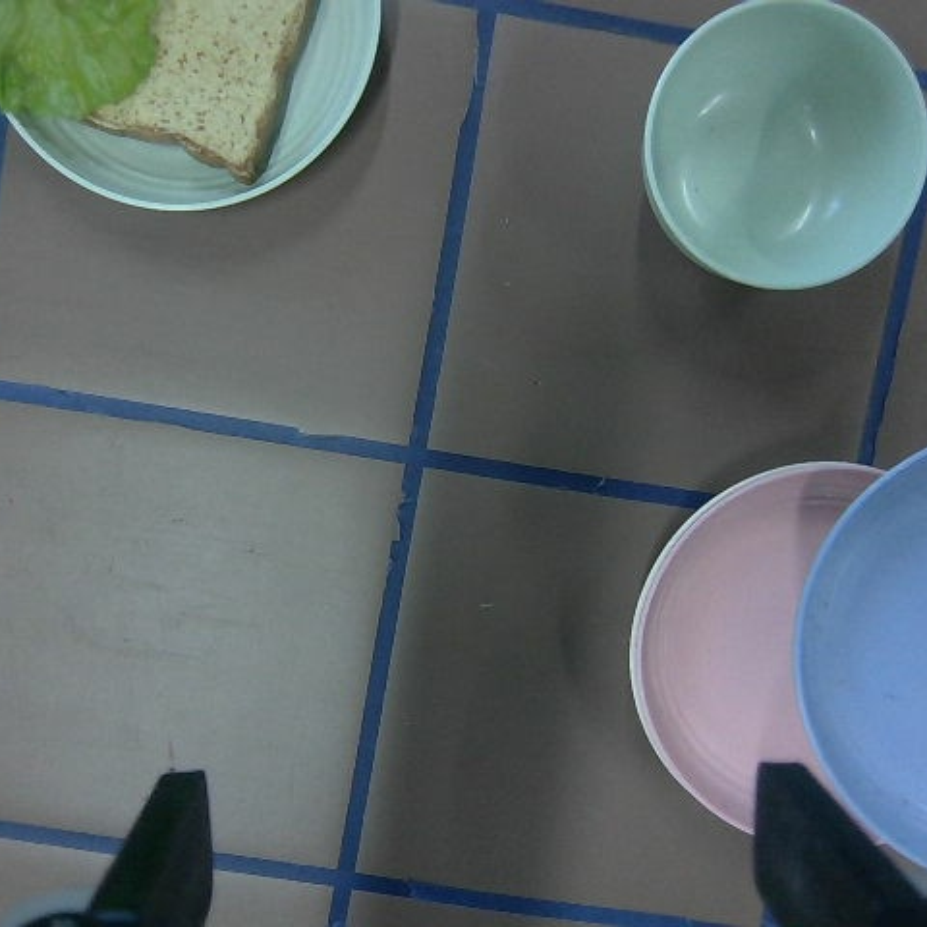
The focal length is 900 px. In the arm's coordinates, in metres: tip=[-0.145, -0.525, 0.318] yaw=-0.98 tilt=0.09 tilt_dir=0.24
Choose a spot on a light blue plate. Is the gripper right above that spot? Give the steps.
Light blue plate: at (910, 607)
Where the gripper would land: (416, 554)
Error right in the picture: about 0.254 m
Error up in the picture: about -0.028 m
Picture right, in the arm's axes = (cos(yaw), sin(yaw)) = (cos(-0.98), sin(-0.98)) = (0.557, -0.830)
Picture up, in the arm's axes = (-sin(yaw), cos(yaw)) = (0.830, 0.557)
Move = error right * picture right + error up * picture up = 0.254 * (0.557, -0.830) + (-0.028) * (0.830, 0.557) = (0.118, -0.226) m
Goal = tip + move = (-0.145, -0.525) + (0.118, -0.226) = (-0.027, -0.751) m
Distance to move = sqrt(0.118^2 + (-0.226)^2) = 0.255 m
Lined up (within 0.02 m)? 0.255 >= 0.02, so no
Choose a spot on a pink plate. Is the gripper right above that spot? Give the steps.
Pink plate: at (721, 593)
Where the gripper would land: (416, 554)
Error right in the picture: about 0.163 m
Error up in the picture: about -0.023 m
Picture right, in the arm's axes = (cos(yaw), sin(yaw)) = (cos(-0.98), sin(-0.98)) = (0.557, -0.830)
Picture up, in the arm's axes = (-sin(yaw), cos(yaw)) = (0.830, 0.557)
Move = error right * picture right + error up * picture up = 0.163 * (0.557, -0.830) + (-0.023) * (0.830, 0.557) = (0.072, -0.148) m
Goal = tip + move = (-0.145, -0.525) + (0.072, -0.148) = (-0.073, -0.673) m
Distance to move = sqrt(0.072^2 + (-0.148)^2) = 0.165 m
Lined up (within 0.02 m)? 0.165 >= 0.02, so no
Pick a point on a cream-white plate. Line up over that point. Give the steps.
Cream-white plate: at (151, 174)
Where the gripper would land: (416, 554)
Error right in the picture: about -0.134 m
Error up in the picture: about 0.202 m
Picture right, in the arm's axes = (cos(yaw), sin(yaw)) = (cos(-0.98), sin(-0.98)) = (0.557, -0.830)
Picture up, in the arm's axes = (-sin(yaw), cos(yaw)) = (0.830, 0.557)
Move = error right * picture right + error up * picture up = -0.134 * (0.557, -0.830) + 0.202 * (0.830, 0.557) = (0.093, 0.224) m
Goal = tip + move = (-0.145, -0.525) + (0.093, 0.224) = (-0.052, -0.301) m
Distance to move = sqrt(0.093^2 + 0.224^2) = 0.243 m
Lined up before the move (within 0.02 m)? 0.243 >= 0.02, so no
